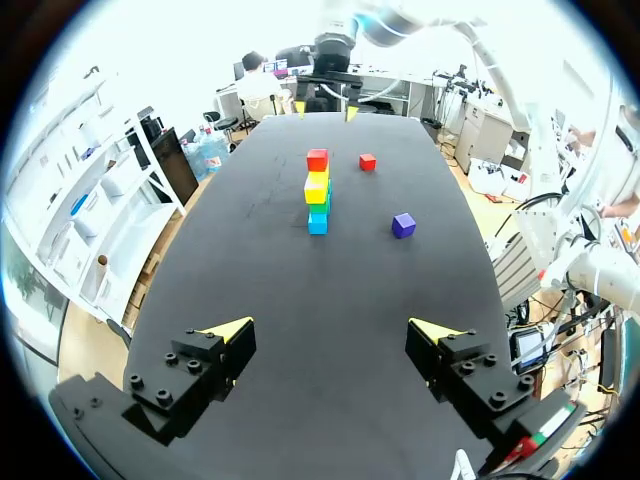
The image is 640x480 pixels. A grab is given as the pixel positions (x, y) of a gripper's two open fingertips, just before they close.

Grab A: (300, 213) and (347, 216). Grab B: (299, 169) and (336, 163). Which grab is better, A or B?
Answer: B

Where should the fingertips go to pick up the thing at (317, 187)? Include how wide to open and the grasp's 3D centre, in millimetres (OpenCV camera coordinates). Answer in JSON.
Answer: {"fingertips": [[295, 185], [338, 188]], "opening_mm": 74, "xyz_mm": [-22, -96, 343]}

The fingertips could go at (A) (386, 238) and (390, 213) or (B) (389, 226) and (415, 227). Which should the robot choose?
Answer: B

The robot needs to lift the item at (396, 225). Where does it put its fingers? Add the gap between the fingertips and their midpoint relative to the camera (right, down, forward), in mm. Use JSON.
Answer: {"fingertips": [[386, 219], [408, 244]], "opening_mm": 67, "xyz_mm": [122, -24, 369]}

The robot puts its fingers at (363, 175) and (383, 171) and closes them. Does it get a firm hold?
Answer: No

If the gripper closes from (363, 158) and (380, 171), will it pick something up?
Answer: Yes

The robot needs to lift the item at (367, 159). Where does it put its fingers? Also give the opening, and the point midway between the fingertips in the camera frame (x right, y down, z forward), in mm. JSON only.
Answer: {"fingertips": [[354, 164], [378, 163]], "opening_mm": 64, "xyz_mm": [93, -205, 505]}

